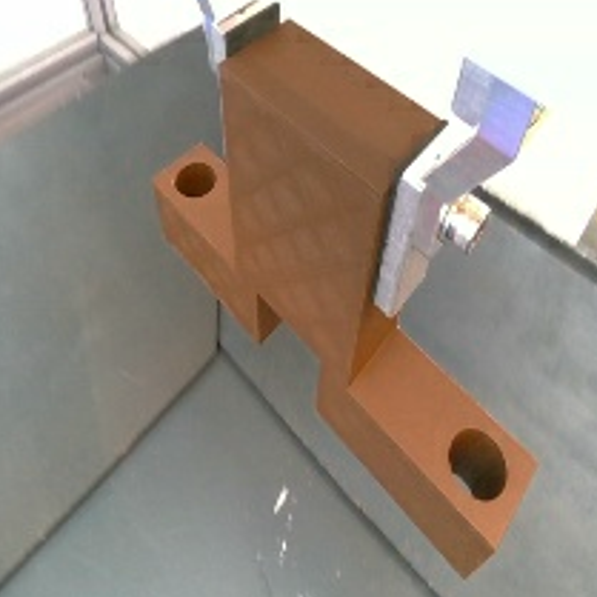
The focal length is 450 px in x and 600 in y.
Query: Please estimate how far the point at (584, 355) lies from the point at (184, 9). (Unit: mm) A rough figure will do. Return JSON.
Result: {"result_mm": 623}
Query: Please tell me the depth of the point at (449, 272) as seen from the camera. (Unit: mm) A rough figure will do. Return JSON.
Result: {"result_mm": 330}
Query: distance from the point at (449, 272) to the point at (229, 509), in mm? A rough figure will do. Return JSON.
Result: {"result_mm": 223}
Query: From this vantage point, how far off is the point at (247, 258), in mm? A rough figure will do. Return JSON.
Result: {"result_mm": 180}
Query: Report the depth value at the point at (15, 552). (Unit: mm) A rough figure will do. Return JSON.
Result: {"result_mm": 330}
